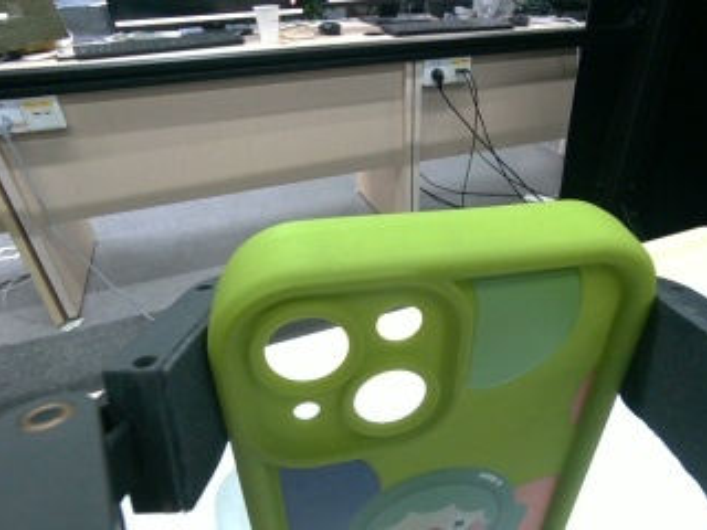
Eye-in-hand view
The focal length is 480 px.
How far does the camera sit from the spot at <343, 20>? A rough figure will do.
The depth is 1.7 m.
Is the spot at <239, 215> nearer the camera than the case at <434, 374>, or is it the reverse?
The case at <434, 374> is nearer.
How far off is the spot at <96, 263> from whoever took this picture? A rough figure will do.
About 1.9 m.
